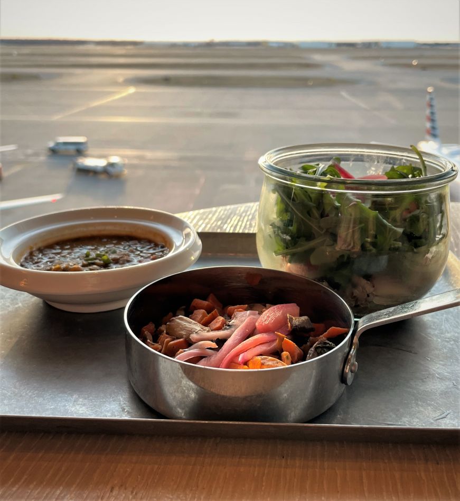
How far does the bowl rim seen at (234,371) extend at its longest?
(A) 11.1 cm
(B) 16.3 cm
A
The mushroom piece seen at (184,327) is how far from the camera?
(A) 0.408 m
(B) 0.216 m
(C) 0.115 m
A
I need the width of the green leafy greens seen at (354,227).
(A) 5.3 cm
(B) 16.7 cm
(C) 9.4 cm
C
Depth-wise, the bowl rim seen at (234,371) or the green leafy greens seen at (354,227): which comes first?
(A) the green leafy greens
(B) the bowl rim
B
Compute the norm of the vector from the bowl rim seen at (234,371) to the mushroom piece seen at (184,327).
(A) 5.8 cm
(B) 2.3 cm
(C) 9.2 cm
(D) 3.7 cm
A
